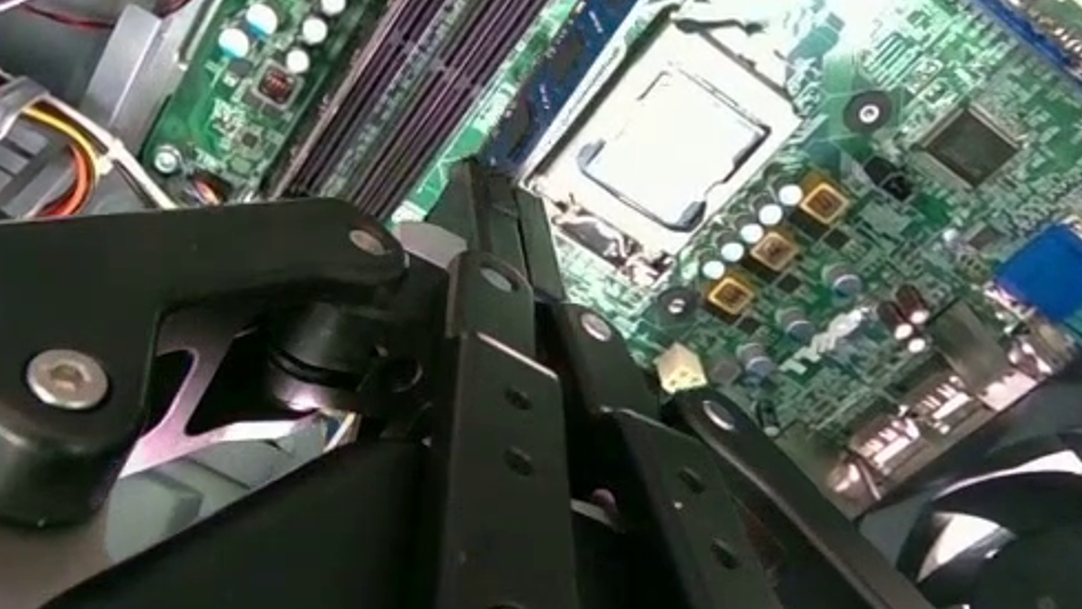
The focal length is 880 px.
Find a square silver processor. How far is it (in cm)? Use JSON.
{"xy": [689, 120], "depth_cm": 22.7}
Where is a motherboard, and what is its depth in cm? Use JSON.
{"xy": [784, 14], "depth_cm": 21.6}
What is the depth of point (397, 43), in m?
0.22
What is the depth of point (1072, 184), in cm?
23.6
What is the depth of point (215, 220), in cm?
10.3
